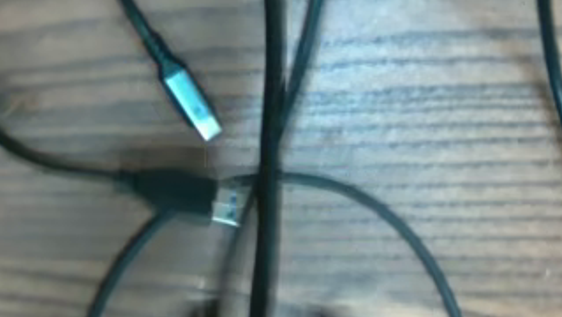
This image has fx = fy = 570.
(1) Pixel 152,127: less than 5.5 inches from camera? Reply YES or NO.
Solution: NO.
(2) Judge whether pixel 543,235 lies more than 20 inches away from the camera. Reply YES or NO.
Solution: NO.
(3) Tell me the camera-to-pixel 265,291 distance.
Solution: 8.6 inches.
